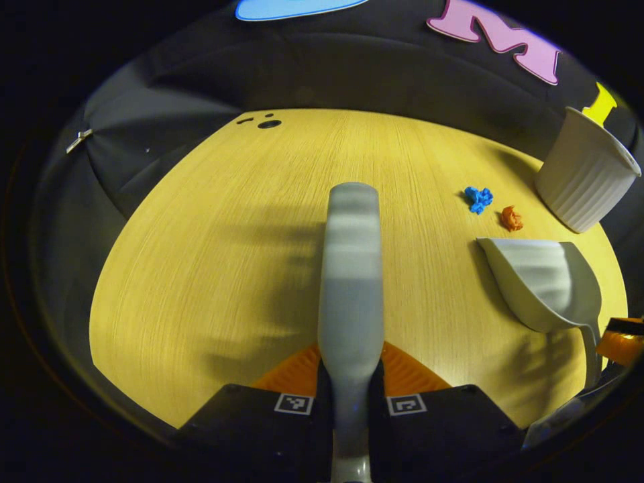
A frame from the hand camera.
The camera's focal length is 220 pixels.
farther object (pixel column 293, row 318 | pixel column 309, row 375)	pixel column 293, row 318
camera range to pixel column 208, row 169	12.2 inches
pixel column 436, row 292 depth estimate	7.0 inches
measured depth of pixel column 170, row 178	12.2 inches
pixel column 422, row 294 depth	7.1 inches
